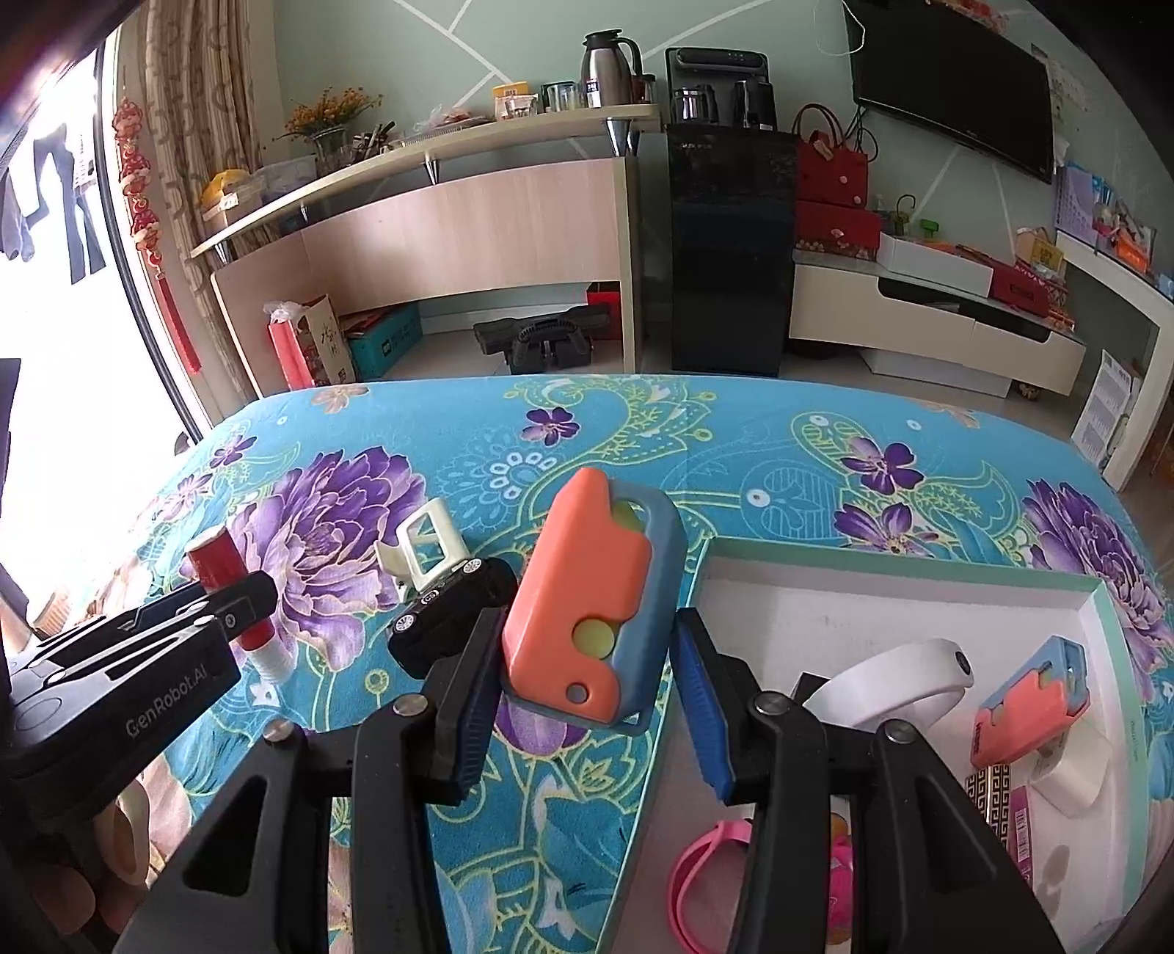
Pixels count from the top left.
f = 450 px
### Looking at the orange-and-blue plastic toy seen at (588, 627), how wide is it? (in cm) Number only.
4.0

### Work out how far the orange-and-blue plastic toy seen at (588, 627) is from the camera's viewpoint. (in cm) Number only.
10.6

